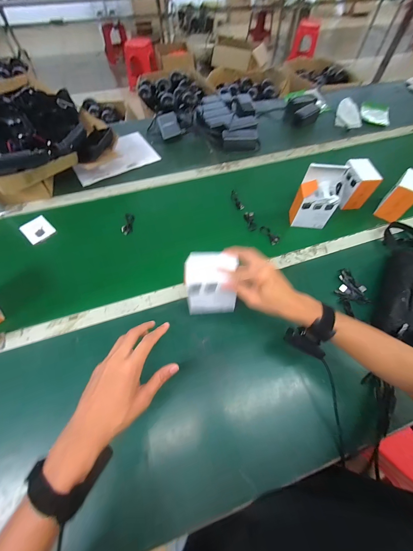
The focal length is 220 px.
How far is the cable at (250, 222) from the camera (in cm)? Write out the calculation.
Opposite edges: (247, 211), (251, 231)
Real size ≈ 6.3 cm
Size in the image = √((251 - 247)² + (231 - 211)²) = 20 px
Distance = focal length × real size / size in the image = 220 × 6.3 / 20 = 69.3 cm
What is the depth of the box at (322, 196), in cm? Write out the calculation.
Opposite edges: (332, 164), (305, 228)
Real size ≈ 20.1 cm
Size in the image = √((332 - 305)² + (228 - 164)²) = 69 px
Distance = focal length × real size / size in the image = 220 × 20.1 / 69 = 64.1 cm
